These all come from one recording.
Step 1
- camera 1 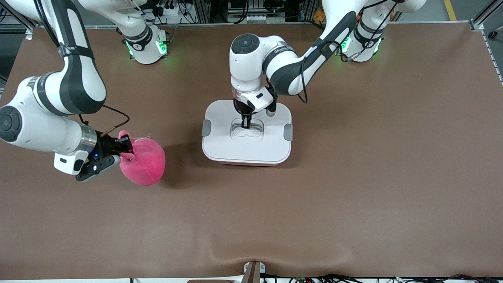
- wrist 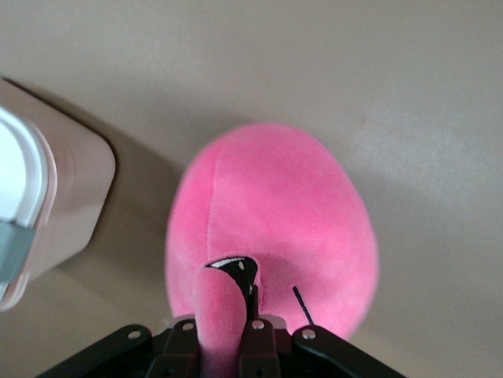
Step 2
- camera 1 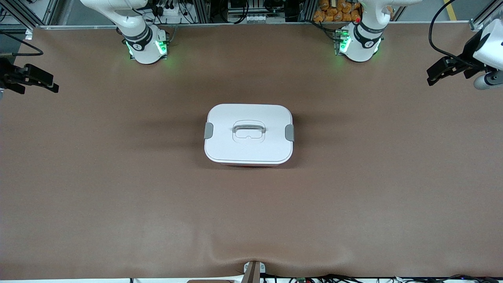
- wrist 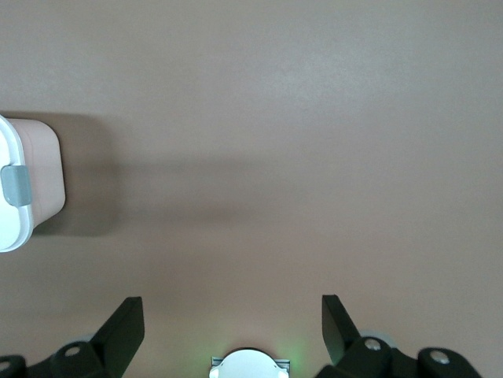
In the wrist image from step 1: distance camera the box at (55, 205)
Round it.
The box at (55, 205) sits about 0.32 m away.
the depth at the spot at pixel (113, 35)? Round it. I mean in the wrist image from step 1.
That's 0.40 m.
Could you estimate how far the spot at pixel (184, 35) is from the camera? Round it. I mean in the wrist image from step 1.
It's roughly 0.38 m from the lens.
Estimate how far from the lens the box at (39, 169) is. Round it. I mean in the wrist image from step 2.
Roughly 0.51 m from the viewpoint.
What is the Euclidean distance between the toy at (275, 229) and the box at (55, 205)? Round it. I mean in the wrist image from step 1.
~0.26 m
